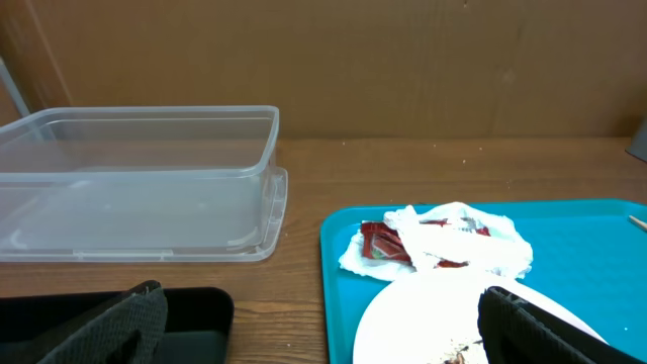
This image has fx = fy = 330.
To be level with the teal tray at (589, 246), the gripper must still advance 21.8 cm.
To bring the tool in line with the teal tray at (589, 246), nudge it right.
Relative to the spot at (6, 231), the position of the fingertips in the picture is lower.
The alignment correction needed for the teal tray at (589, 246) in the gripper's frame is 29.0 cm to the right and 14.5 cm down.
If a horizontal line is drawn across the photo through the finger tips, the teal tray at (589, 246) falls above it.
